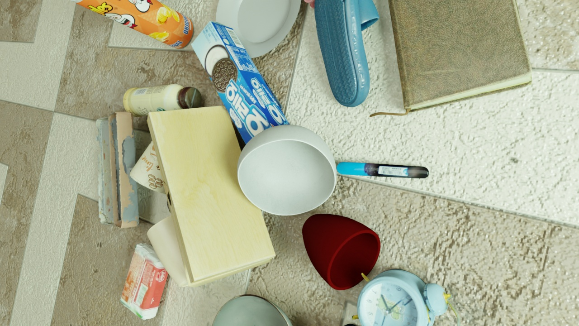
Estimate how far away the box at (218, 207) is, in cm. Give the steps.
Edge pixels: (164, 111), (220, 278)
Real span ≈ 26.1 cm
Apparent span = √((220 − 164)² + (278 − 111)²) = 176 px
Focal length ≈ 420 px
Distance = focal length × real span / apparent span = 420 × 26.1 / 176 = 62.3 cm
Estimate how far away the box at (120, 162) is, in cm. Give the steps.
Edge pixels: (115, 112), (121, 228)
Real span ≈ 22.4 cm
Apparent span = √((121 − 115)² + (228 − 112)²) = 116 px
Distance = focal length × real span / apparent span = 420 × 22.4 / 116 = 81.1 cm
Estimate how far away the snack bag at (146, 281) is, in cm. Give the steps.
Edge pixels: (154, 251), (136, 315)
Real span ≈ 12.1 cm
Apparent span = √((154 − 136)² + (315 − 251)²) = 66 px
Distance = focal length × real span / apparent span = 420 × 12.1 / 66 = 77.0 cm
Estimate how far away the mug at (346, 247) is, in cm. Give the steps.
Edge pixels: (304, 246), (380, 246)
Real span ≈ 10.1 cm
Apparent span = 380 − 304 = 76 px
Distance = focal length × real span / apparent span = 420 × 10.1 / 76 = 55.8 cm
